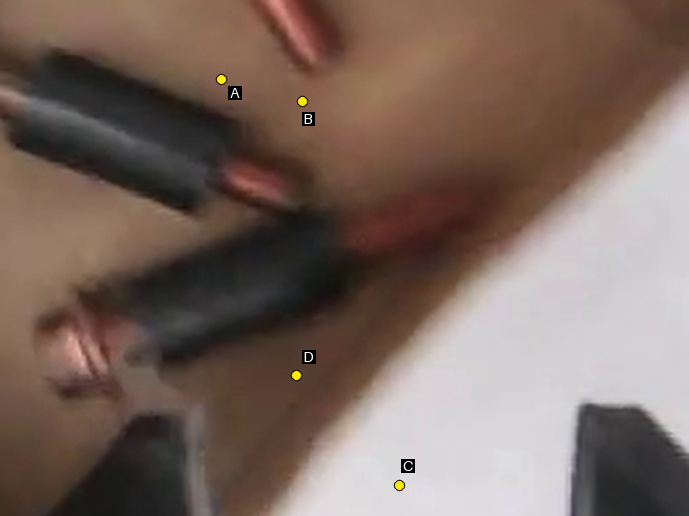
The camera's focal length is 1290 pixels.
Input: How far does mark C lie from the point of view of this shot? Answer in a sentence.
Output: The photo places mark C at a depth of 23.1 centimeters.
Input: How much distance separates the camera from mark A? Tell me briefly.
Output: From the lens, mark A is about 21.8 centimeters away.
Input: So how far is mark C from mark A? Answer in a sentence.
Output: A string stretched from mark C to mark A would measure 7.7 centimeters.
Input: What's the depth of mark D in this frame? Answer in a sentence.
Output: From the viewpoint of this photo, mark D is 22.5 centimeters away.
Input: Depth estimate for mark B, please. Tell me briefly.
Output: Measured from the camera, mark B is 22.0 centimeters away.
